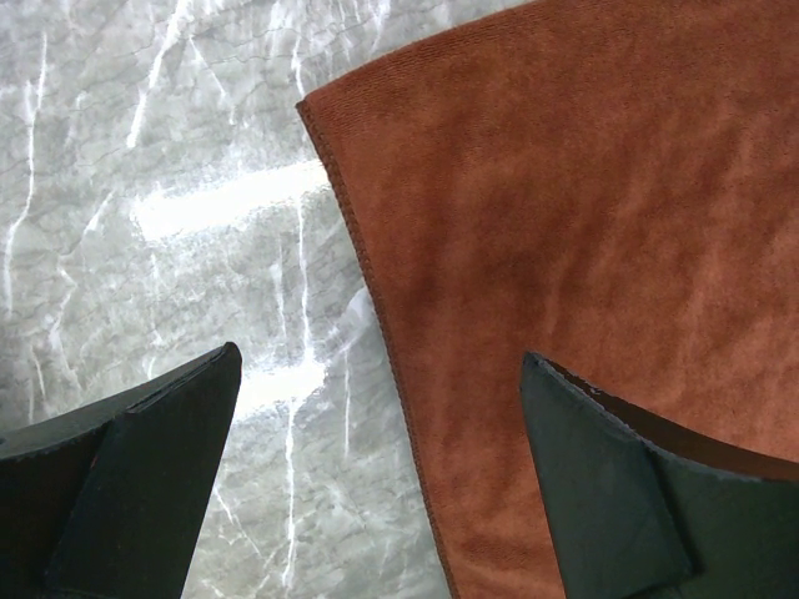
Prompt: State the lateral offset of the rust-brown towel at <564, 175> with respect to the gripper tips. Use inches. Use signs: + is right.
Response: +3.3

